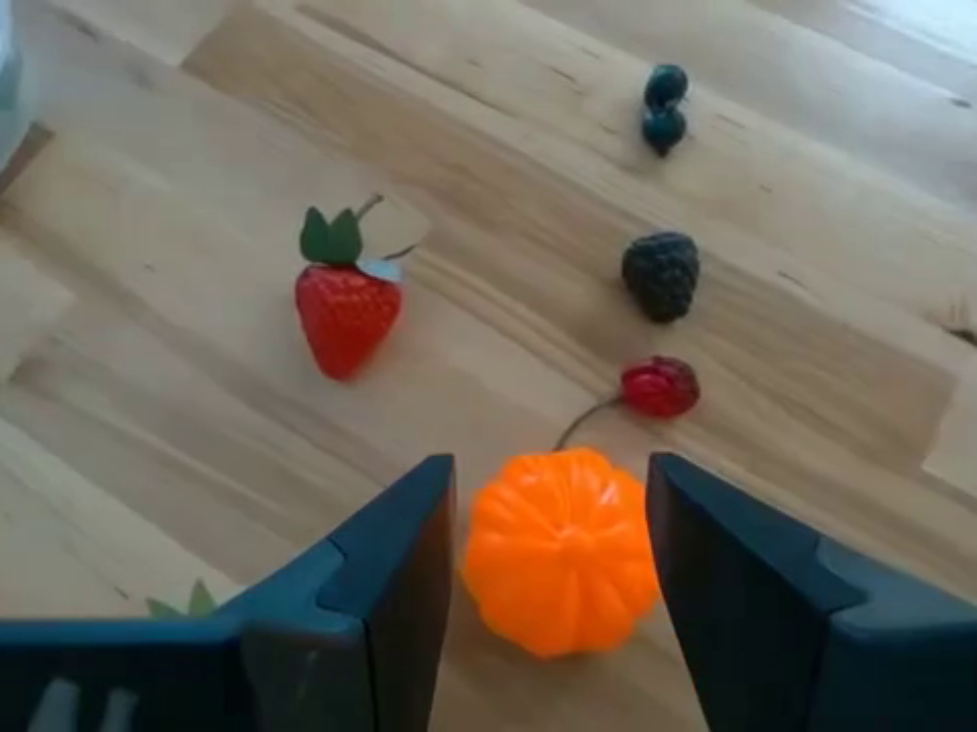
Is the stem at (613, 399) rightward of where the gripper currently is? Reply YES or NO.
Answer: YES
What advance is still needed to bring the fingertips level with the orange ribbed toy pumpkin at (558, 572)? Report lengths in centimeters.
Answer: 2.8cm
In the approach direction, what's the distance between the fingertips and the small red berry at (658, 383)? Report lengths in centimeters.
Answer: 8.1cm
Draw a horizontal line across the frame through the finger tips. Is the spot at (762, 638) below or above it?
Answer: below
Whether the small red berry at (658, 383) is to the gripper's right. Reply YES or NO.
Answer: YES
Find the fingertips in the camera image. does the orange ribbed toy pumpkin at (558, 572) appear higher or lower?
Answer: lower
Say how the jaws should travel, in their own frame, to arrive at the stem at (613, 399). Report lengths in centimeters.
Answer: 2.5cm to the right; 2.4cm down; 9.2cm forward
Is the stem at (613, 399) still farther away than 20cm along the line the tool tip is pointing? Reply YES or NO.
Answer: NO
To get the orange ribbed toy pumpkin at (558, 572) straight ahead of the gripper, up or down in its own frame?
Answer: down
